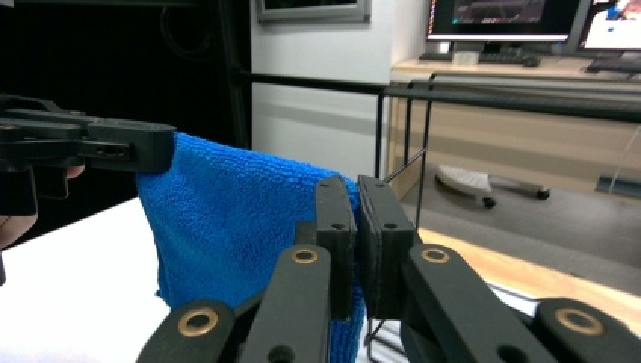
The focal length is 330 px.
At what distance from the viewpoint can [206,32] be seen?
1552 millimetres

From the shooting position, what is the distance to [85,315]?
0.386m

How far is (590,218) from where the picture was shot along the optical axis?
5.348 ft

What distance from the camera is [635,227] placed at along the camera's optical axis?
1554mm

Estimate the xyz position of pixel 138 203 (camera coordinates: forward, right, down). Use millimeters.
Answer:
(629, -349, 43)

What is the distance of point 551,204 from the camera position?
1.754 m

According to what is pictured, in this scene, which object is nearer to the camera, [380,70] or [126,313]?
[126,313]

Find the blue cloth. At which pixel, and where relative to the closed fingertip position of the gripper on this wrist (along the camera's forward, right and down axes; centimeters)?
[227,220], offset (4.8, -5.4, 1.2)

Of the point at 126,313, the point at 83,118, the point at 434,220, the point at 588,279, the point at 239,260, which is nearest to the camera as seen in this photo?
the point at 239,260

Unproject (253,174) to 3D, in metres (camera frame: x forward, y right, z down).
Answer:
(0.148, -0.030, -0.003)

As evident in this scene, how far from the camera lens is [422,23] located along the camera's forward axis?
161.4cm

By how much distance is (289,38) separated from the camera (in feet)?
5.413

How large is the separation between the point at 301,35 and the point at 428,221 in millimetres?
1121

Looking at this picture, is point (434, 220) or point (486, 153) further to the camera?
point (434, 220)

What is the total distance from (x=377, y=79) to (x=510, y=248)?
952 mm

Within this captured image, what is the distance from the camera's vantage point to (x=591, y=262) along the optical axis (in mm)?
1345

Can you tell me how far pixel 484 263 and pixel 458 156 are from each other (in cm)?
106.0

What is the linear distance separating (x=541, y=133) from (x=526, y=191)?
2.633 feet
